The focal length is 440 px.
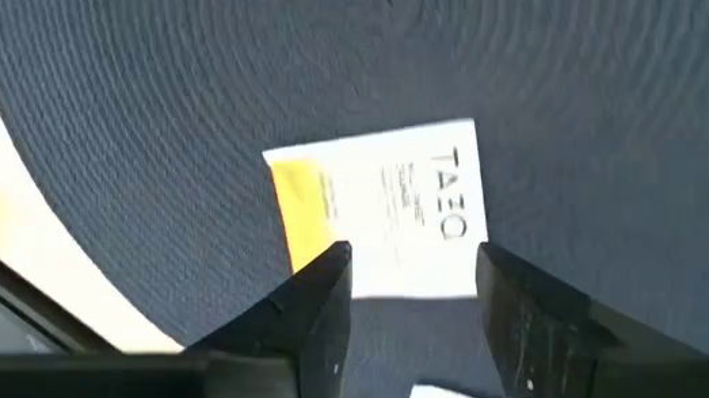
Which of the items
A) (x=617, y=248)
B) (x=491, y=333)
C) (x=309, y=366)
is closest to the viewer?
(x=309, y=366)

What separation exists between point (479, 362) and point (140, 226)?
0.557ft

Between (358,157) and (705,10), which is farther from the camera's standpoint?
(358,157)

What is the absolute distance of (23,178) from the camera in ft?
0.781

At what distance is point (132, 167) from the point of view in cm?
20.9

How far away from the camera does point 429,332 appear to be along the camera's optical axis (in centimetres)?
18.7

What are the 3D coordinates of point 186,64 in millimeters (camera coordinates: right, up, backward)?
(-68, 55, -182)

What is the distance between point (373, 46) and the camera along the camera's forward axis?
0.509ft

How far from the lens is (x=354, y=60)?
0.159 meters

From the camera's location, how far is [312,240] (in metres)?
0.186

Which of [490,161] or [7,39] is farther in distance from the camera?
[7,39]

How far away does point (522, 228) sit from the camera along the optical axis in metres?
0.159

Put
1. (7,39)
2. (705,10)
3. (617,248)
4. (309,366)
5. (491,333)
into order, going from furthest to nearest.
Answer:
(7,39), (617,248), (705,10), (491,333), (309,366)

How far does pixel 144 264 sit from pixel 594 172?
0.687ft

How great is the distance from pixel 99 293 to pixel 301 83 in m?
0.174

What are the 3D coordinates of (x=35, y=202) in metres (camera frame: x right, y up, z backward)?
(-0.167, -0.002, -0.241)

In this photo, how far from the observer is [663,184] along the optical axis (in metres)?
0.139

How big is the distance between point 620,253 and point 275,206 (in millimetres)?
135

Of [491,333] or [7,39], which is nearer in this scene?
[491,333]

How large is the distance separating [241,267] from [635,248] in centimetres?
16.2

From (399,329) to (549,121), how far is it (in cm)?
10.6

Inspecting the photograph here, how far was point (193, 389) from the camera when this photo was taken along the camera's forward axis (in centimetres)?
3.6

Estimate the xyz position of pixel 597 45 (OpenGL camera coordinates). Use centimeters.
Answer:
(7.6, 4.8, -13.2)
